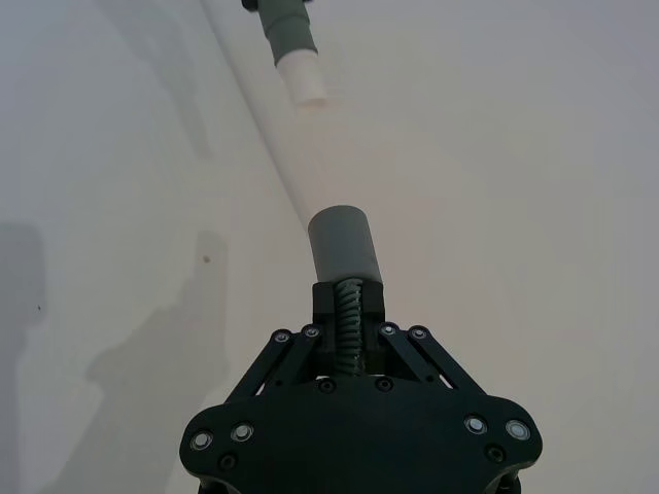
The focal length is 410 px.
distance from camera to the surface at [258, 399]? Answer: It's 11.3 cm away.
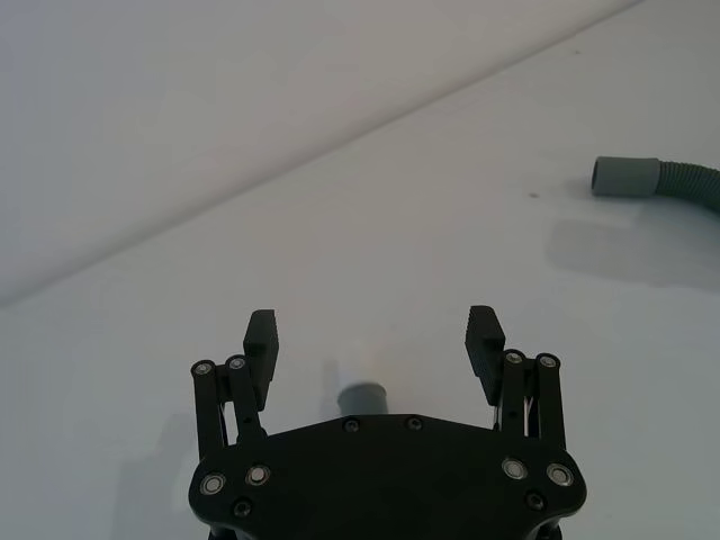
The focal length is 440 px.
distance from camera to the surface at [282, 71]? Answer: It's 37.0 cm away.
